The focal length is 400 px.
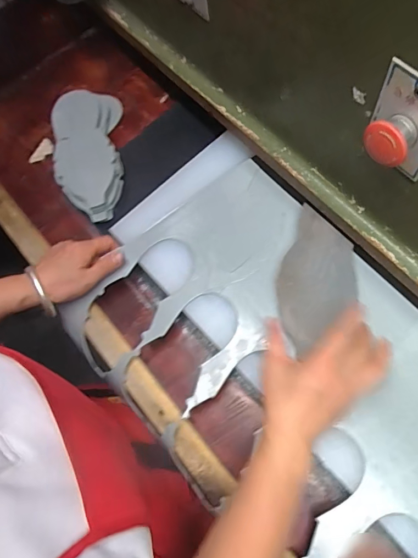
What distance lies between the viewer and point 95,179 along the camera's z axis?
0.565 meters

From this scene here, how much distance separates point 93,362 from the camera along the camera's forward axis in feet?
1.720

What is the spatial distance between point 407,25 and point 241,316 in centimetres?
31.9

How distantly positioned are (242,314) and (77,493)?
0.875 ft

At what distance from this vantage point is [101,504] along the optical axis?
0.902 ft

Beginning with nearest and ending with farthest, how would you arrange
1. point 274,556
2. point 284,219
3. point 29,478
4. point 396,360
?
point 29,478 < point 274,556 < point 396,360 < point 284,219

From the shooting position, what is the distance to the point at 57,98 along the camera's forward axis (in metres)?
0.622

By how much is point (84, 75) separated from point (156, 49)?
0.594 feet

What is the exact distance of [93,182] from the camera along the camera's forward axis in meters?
0.563

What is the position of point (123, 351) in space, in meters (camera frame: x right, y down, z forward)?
(-0.102, 0.087, 0.488)

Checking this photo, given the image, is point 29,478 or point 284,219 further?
point 284,219

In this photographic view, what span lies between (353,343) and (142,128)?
1.500 feet

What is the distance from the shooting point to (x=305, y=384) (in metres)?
0.362

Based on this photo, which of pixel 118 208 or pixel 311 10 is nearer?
pixel 311 10

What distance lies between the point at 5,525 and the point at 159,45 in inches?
22.06

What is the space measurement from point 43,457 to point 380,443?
1.070 feet

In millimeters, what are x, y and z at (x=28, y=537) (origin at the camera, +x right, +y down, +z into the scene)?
(-101, 145, 230)

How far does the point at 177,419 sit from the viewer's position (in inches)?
17.95

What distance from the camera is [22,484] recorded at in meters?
0.249

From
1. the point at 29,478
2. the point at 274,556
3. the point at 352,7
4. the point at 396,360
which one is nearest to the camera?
the point at 29,478

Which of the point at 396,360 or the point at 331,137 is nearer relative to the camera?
the point at 331,137

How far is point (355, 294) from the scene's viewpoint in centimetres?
44.2

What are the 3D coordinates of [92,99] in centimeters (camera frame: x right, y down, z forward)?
(-17.4, -26.9, 61.2)
